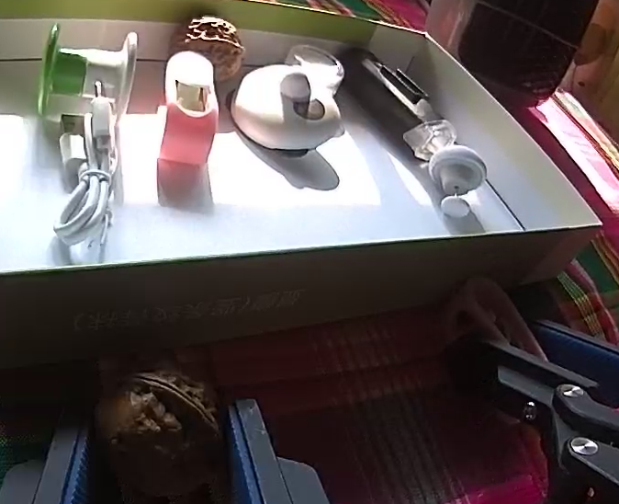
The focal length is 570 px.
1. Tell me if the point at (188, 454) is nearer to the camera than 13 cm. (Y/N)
Y
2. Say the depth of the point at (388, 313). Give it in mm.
185 mm
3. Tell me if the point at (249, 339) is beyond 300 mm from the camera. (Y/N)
N
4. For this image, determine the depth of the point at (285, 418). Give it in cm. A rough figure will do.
14 cm
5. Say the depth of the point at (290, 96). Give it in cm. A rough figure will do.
22 cm
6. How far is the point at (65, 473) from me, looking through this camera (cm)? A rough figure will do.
8 cm
